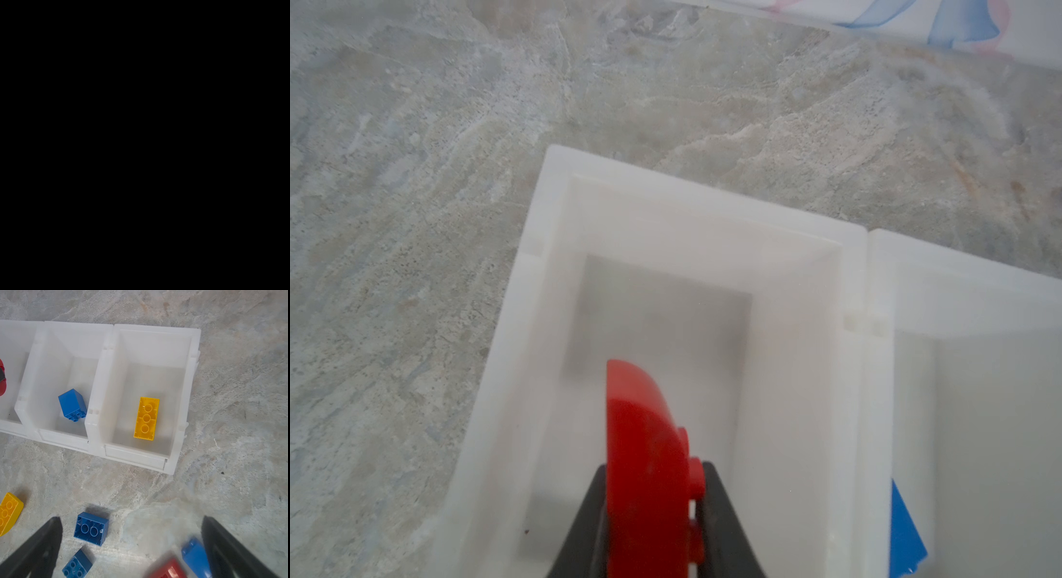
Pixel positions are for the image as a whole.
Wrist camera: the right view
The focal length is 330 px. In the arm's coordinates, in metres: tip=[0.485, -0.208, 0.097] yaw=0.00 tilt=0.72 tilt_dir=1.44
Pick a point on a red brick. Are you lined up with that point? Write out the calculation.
Red brick: at (637, 415)
Going straight down, the gripper lands at: (650, 484)
Error right in the picture ≈ -0.006 m
Error up in the picture ≈ 0.020 m
Picture right, in the arm's axes = (cos(yaw), sin(yaw)) = (cos(0.00), sin(0.00)) = (1.000, 0.000)
Picture up, in the arm's axes = (-sin(yaw), cos(yaw)) = (0.000, 1.000)
Move = error right × picture right + error up × picture up = -0.006 × (1.000, 0.000) + 0.020 × (0.000, 1.000) = (-0.006, 0.020) m
New position = tip + move = (0.485, -0.208) + (-0.006, 0.020) = (0.479, -0.188) m
Distance to move = √((-0.006)² + 0.020²) = 0.021 m
Lined up (within 0.02 m)? 0.021 ≥ 0.02, so no
